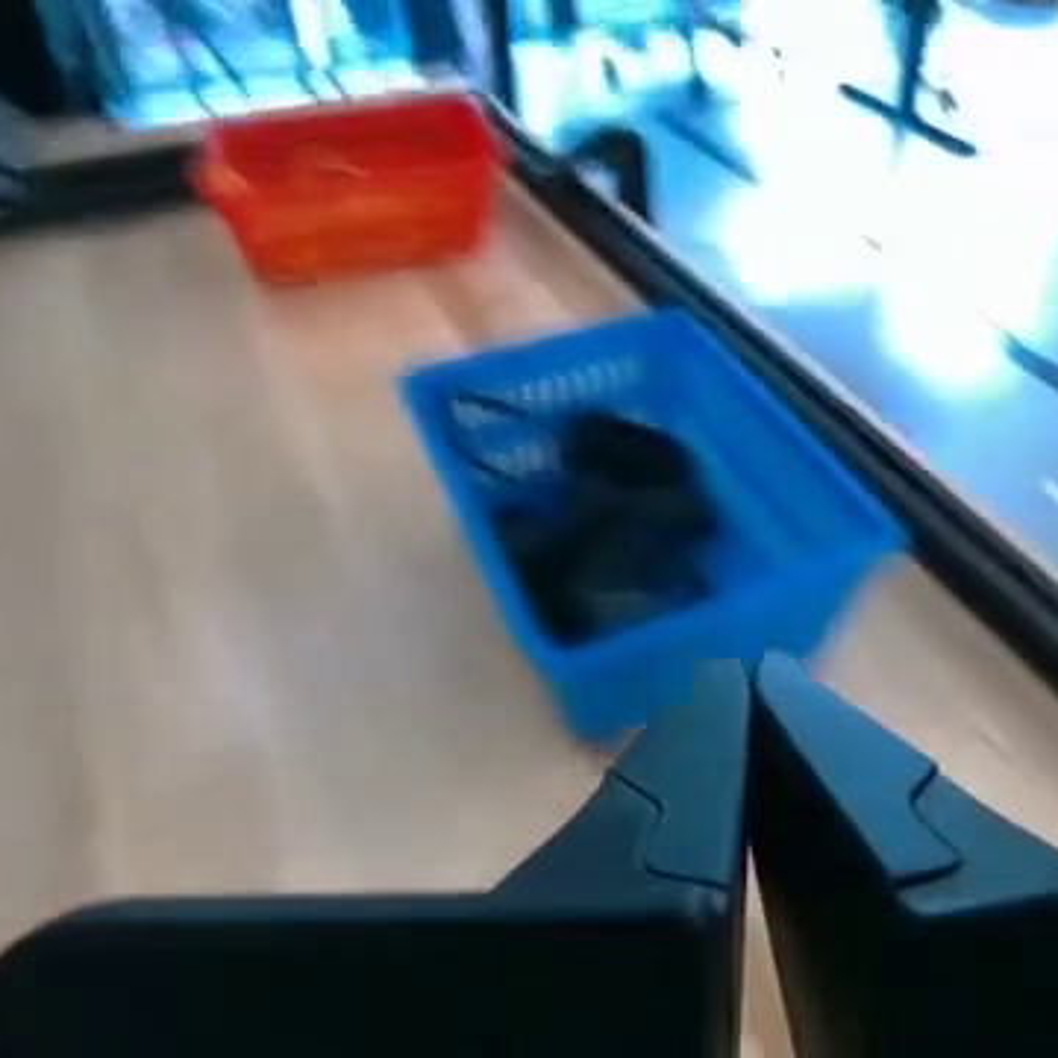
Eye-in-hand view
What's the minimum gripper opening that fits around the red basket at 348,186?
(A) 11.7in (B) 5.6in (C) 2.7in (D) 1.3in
(B)
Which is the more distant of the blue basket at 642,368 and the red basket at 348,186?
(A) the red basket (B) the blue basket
(A)
